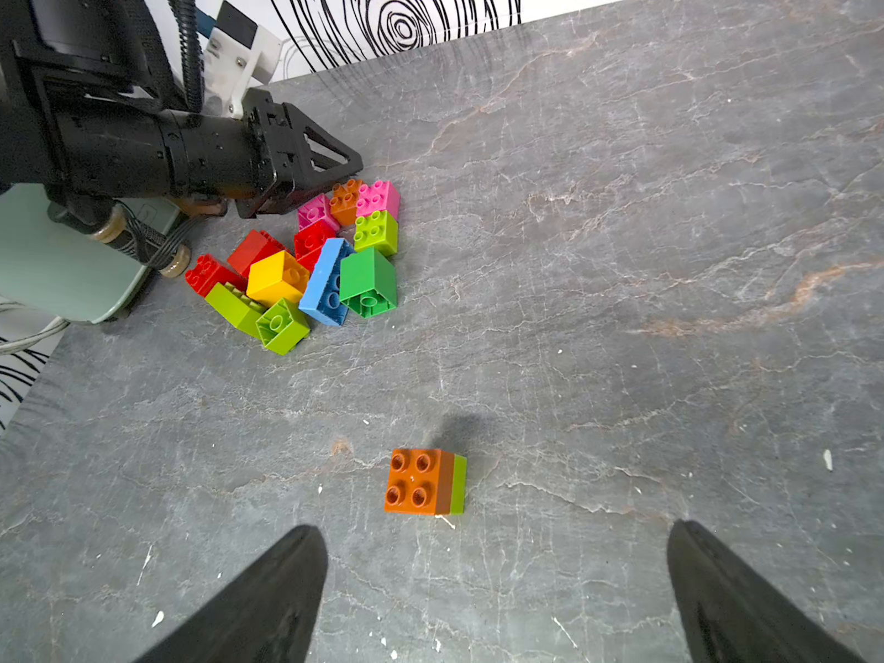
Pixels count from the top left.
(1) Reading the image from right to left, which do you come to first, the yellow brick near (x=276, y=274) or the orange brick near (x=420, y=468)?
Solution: The orange brick.
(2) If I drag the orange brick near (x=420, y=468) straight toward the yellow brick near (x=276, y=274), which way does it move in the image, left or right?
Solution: Left.
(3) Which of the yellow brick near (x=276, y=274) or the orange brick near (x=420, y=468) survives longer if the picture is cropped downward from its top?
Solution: The orange brick.
